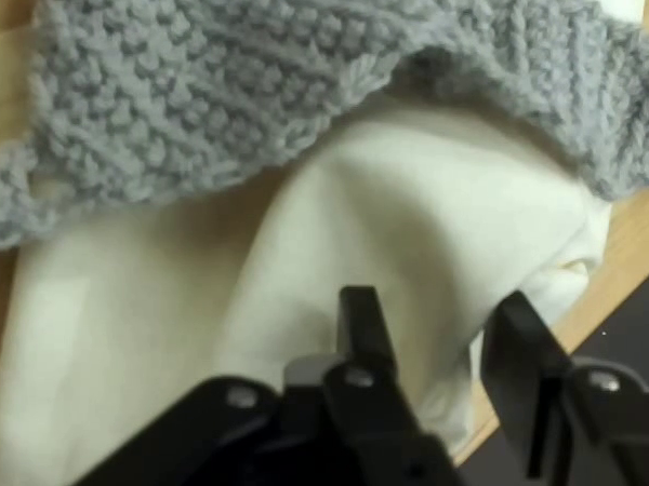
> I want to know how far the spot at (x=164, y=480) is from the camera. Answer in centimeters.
9.8
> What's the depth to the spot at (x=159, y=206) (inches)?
7.9
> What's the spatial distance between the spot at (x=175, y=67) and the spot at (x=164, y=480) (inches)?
4.3
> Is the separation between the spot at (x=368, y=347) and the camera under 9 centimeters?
no
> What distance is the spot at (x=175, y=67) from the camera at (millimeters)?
181
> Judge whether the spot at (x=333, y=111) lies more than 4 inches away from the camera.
yes
